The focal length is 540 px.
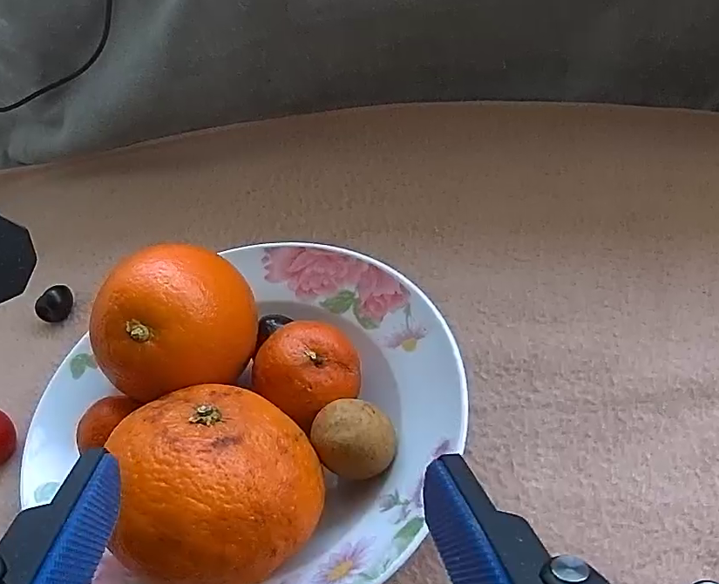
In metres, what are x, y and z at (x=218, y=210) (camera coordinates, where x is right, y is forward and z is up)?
(-0.087, 0.327, 0.052)

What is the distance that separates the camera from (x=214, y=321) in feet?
0.597

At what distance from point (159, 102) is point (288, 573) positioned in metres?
0.316

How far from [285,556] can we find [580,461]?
0.110m

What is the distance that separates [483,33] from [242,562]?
300 millimetres

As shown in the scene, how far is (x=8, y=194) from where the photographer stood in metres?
0.421

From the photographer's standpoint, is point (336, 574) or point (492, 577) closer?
point (492, 577)

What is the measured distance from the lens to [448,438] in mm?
167

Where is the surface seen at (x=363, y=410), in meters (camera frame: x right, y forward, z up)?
(0.002, 0.175, -0.039)

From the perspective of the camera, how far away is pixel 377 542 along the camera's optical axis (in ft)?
0.493

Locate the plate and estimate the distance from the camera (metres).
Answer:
[426,329], 0.202 metres

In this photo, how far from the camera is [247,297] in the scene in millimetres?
204

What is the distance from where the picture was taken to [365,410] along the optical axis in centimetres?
17.5

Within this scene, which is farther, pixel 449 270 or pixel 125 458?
pixel 449 270

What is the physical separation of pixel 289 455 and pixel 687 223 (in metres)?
0.232

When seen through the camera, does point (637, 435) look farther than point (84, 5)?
No

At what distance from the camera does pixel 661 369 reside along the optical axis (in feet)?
0.645

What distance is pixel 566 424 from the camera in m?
0.191
